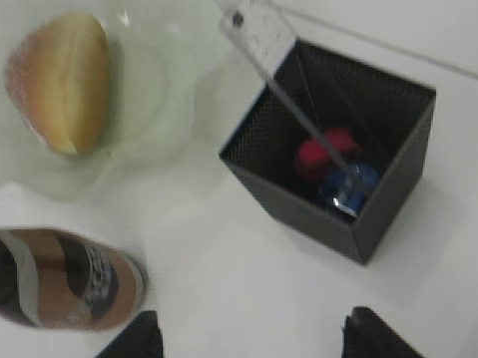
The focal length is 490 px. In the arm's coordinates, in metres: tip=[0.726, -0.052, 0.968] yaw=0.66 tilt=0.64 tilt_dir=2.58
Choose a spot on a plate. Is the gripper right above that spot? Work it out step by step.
Plate: pixel (148, 95)
Where the gripper would land: (318, 310)
Offset right in the picture ≈ -0.130 m
Offset up in the picture ≈ 0.164 m
Picture right, in the arm's axes = (cos(yaw), sin(yaw)) = (cos(0.66), sin(0.66)) = (0.790, 0.613)
Picture up, in the arm's axes = (-sin(yaw), cos(yaw)) = (-0.613, 0.790)
Move = offset right * picture right + offset up * picture up = -0.130 * (0.790, 0.613) + 0.164 * (-0.613, 0.790) = (-0.203, 0.050) m
Goal = tip + move = (0.726, -0.052) + (-0.203, 0.050) = (0.523, -0.002) m
Distance to move = sqrt((-0.203)^2 + 0.050^2) = 0.209 m
Lined up (within 0.02 m)? 0.209 >= 0.02, so no
